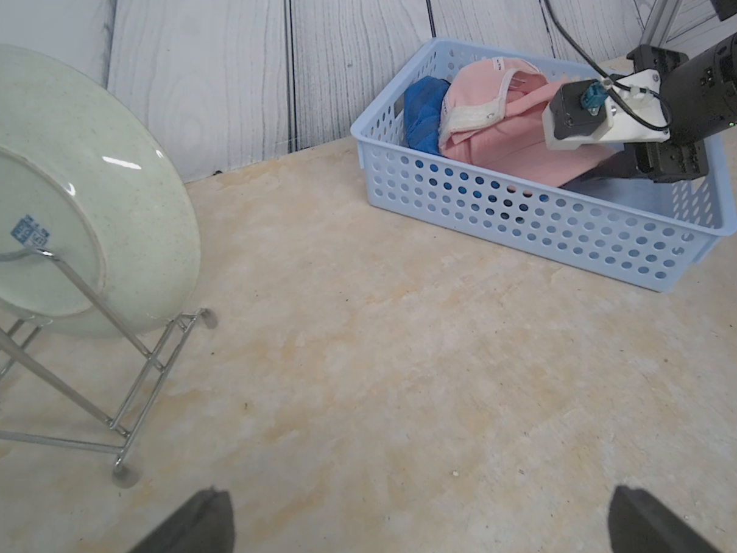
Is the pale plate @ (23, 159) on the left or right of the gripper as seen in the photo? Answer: Left
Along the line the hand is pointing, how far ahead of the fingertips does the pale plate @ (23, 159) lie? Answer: 128 mm
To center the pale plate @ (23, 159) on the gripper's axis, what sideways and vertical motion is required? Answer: Left 178 mm / up 45 mm
